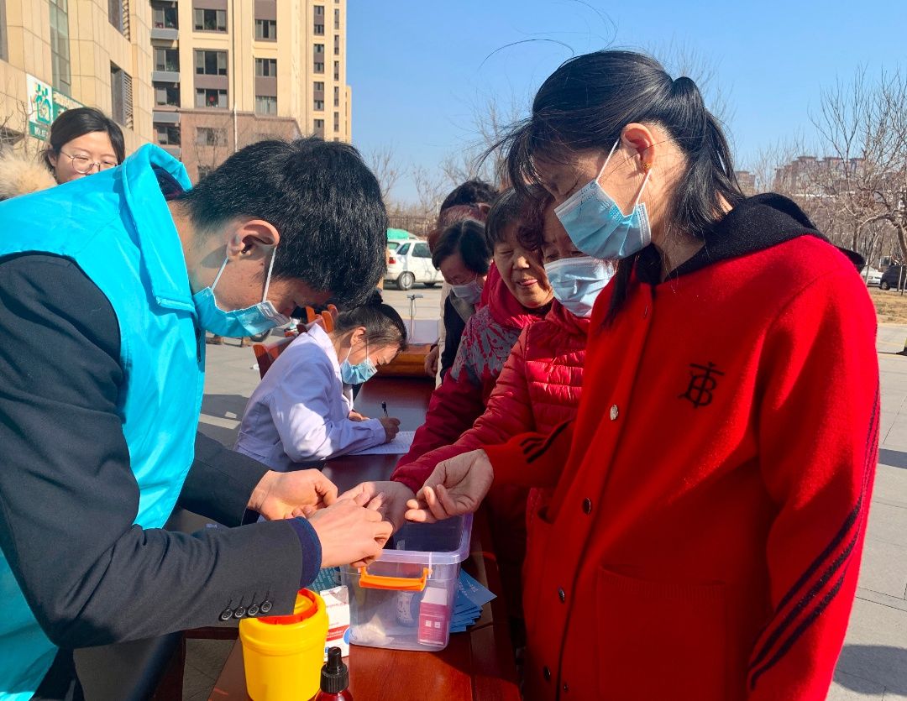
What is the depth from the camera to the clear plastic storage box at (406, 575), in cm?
132.0
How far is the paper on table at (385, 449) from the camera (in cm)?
278.9
